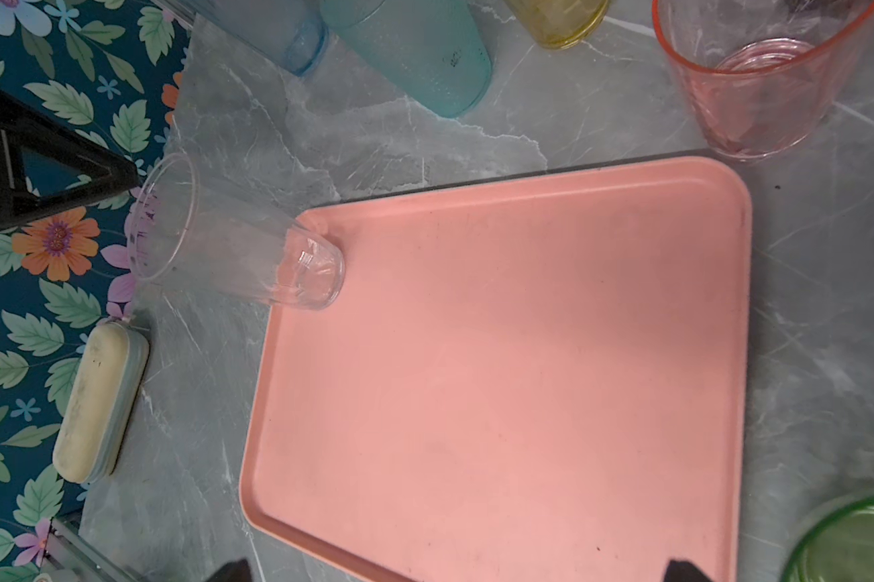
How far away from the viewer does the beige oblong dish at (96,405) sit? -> About 531 millimeters
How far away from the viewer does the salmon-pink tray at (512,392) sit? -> About 296 millimeters
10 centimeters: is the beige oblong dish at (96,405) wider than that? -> No
